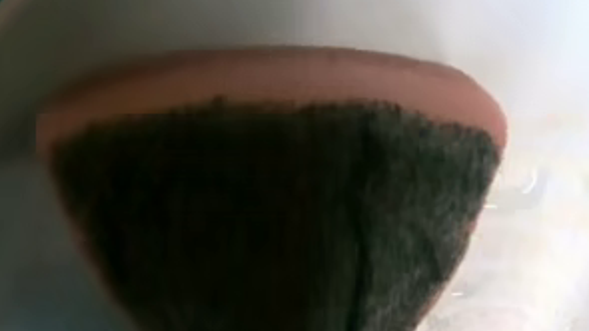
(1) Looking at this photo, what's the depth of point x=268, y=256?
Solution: That's 7.8 centimeters.
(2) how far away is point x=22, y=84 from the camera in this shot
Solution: It's about 8.4 centimeters away.
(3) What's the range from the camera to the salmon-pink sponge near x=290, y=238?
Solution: Estimated at 7.7 centimeters.
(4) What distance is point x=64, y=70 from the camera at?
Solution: I'd say 8.5 centimeters.
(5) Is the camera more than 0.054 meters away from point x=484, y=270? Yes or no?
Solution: Yes.
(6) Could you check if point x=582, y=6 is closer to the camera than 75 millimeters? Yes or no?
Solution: No.
